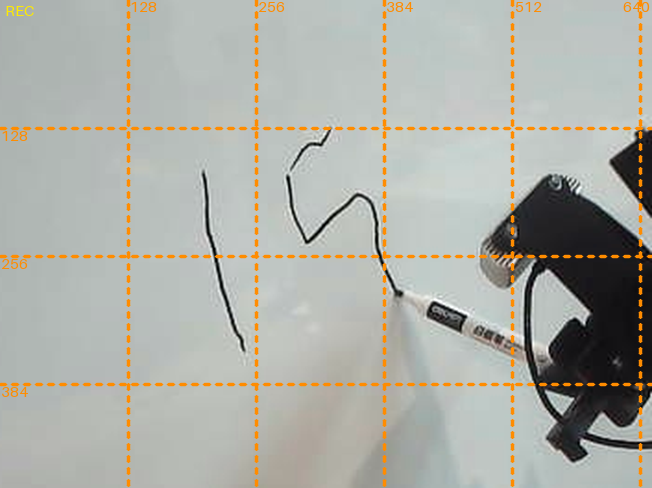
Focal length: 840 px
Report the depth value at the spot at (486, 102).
Somewhere near 60.9 cm.

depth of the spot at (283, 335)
Roughly 55.4 cm from the viewpoint.

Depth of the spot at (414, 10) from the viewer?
I'd estimate 57.6 cm.

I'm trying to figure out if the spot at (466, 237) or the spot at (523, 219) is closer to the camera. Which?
The nearer one is the spot at (523, 219).

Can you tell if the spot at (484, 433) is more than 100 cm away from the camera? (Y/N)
N.

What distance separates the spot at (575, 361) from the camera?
The camera is 44.1 cm from the spot at (575, 361).

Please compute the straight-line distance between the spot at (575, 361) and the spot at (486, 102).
It's about 23.5 cm.

